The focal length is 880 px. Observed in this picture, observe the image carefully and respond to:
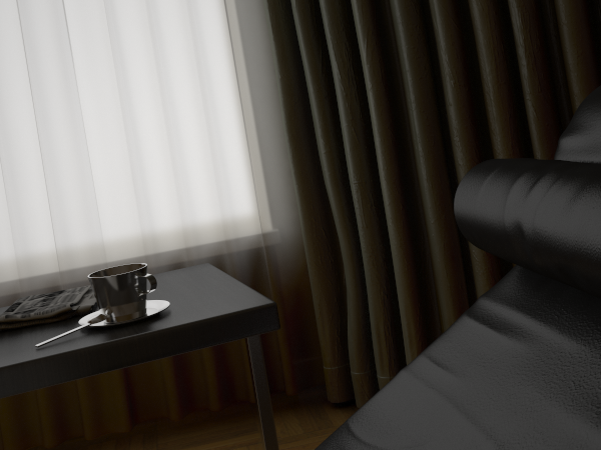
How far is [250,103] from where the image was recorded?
239 cm

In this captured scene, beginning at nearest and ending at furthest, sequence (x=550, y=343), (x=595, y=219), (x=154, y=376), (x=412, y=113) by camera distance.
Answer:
(x=595, y=219), (x=550, y=343), (x=412, y=113), (x=154, y=376)

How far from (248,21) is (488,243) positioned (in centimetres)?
144

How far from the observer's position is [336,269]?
7.90ft

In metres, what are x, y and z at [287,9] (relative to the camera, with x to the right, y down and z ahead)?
(-0.03, -0.57, 2.29)

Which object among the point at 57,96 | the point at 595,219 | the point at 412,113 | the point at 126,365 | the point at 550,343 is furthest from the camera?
the point at 57,96

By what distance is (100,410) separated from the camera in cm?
243

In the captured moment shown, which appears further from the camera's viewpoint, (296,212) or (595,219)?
(296,212)

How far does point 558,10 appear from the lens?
74.9 inches

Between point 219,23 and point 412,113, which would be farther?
point 219,23

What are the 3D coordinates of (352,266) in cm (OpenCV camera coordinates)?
(13, 10, 231)

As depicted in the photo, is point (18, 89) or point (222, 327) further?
point (18, 89)

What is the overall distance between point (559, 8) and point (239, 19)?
2.88ft

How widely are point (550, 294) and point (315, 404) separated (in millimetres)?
1509

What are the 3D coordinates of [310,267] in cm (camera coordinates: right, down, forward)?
(3, 11, 240)

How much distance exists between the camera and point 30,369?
1.32m

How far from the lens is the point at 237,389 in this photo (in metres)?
2.52

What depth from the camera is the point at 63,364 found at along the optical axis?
4.36 ft

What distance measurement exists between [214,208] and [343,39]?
23.9 inches

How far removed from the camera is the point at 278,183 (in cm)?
245

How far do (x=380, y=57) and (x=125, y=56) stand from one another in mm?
704

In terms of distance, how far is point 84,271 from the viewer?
2388mm

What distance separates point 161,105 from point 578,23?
1098mm
